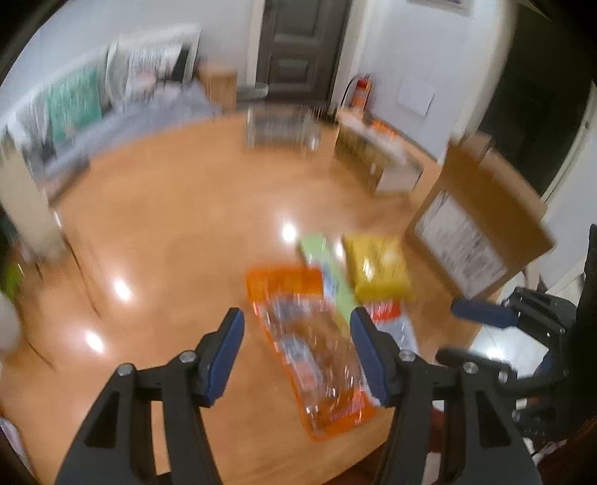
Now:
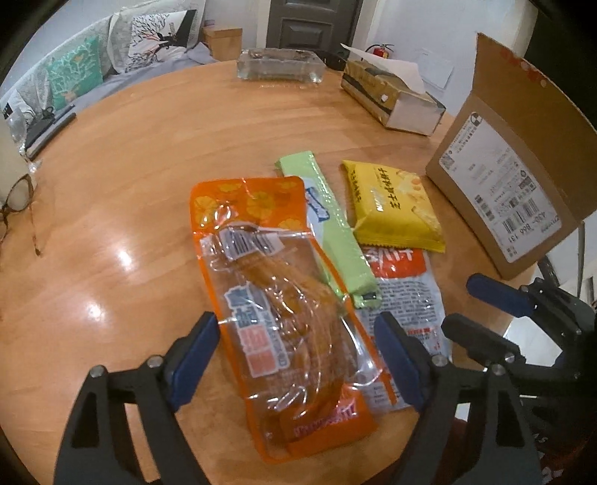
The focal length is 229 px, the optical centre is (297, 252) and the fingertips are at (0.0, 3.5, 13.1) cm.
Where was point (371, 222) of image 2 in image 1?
[365, 286]
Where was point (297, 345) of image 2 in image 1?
[327, 369]
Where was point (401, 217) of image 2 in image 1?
[385, 279]
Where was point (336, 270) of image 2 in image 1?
[345, 322]
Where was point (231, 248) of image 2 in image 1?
[280, 313]
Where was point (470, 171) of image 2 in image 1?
[439, 233]
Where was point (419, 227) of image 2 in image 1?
[397, 284]
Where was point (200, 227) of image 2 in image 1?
[256, 299]
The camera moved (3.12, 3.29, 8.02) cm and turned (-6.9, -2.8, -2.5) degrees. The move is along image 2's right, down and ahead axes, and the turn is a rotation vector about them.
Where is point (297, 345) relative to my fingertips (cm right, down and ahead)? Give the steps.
Match in image 1: (327, 369)
Lens distortion: too large to triangulate
Depth ~ 11.2 cm
Right of the camera ~ 0.0 cm
Down from the camera ~ 4.8 cm
From the fingertips = (right, down, depth) - fingertips = (0.0, 4.8, 11.2) - (0.0, 3.5, 13.1) = (0.0, 1.3, -1.9) cm
Between the fingers? yes
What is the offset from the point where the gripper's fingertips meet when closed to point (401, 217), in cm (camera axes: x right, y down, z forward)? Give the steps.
Match in image 1: (385, 279)
Lens distortion: too large to triangulate
Depth ~ 15.2 cm
Right of the camera ~ 7.5 cm
Down from the camera ~ -2.5 cm
From the fingertips = (right, down, depth) - fingertips = (7.5, -2.5, 15.2) - (0.0, 3.5, 13.1) = (7.5, -6.0, 2.1) cm
Between the fingers? no
